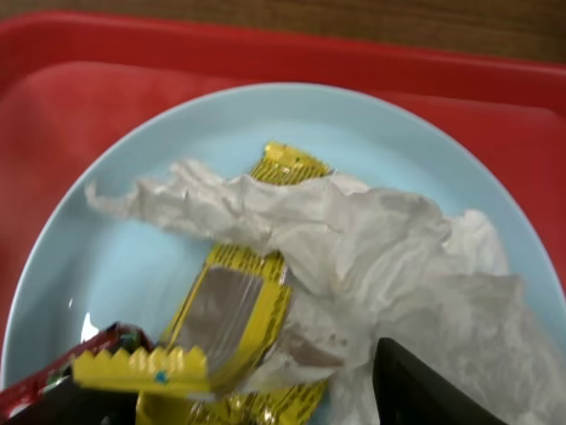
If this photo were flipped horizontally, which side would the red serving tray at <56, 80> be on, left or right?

right

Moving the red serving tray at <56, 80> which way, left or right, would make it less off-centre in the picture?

right

